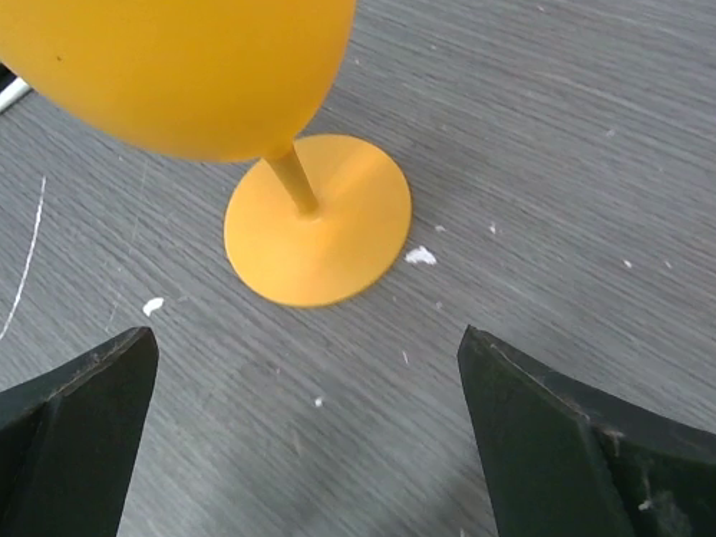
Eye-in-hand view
- Which is the far one, the spot at [626, 506] or the spot at [457, 29]?
- The spot at [457, 29]
- If I'm looking through this camera, how far away is the spot at [66, 0]?
- 7.7 cm
- Let me know the depth of the spot at [283, 300].
- 20.6 cm
